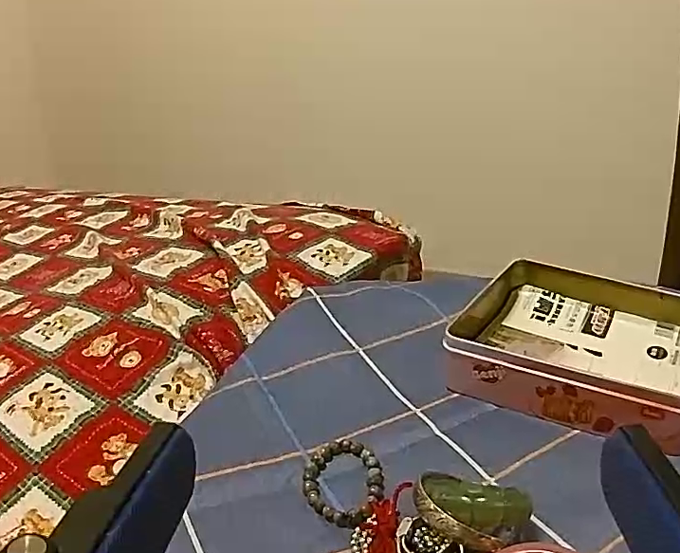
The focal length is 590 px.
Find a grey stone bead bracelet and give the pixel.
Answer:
(343, 482)

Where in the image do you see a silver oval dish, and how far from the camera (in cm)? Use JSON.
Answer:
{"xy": [469, 503], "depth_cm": 28.6}

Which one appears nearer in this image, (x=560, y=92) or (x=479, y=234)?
(x=560, y=92)

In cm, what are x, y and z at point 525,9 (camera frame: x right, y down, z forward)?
(47.0, -69.4, 134.6)

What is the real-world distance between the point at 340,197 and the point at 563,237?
0.691 meters

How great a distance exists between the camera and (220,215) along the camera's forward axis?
2.805 ft

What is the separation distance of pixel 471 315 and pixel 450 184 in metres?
1.233

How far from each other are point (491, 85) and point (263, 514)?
1.389 metres

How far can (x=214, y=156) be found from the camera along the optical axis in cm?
194.4

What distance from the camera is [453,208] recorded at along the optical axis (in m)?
1.666

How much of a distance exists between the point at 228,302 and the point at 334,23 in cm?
124.8

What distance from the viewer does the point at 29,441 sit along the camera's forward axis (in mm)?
398

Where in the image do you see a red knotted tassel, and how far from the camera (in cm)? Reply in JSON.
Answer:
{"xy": [381, 532], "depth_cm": 30.0}

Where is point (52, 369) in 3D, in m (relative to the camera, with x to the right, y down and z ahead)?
(-0.264, 0.084, 0.484)

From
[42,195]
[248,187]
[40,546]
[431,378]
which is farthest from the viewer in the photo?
[248,187]

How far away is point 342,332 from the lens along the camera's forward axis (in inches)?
20.21

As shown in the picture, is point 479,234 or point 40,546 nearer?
point 40,546

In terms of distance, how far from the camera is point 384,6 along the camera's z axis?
1.499 meters

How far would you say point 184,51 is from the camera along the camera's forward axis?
71.90 inches

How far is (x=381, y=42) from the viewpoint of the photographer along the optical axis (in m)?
1.549
